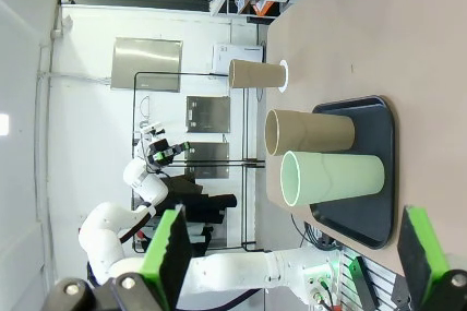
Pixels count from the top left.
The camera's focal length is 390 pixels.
Operator: Ranked by vertical place in the image, with rank 1 nearest the top edge, which of the mint cup seen at [312, 177] or the tan cup seen at [290, 130] has the lower-numbered rank?
A: the tan cup
B: the mint cup
Robot: A
Operator: For a loop over y counting down from height-1 in top-left-origin pixel coordinates, which is reached first, the mint cup seen at [312, 177] or the tan cup seen at [290, 130]?
A: the mint cup
B: the tan cup
Robot: A
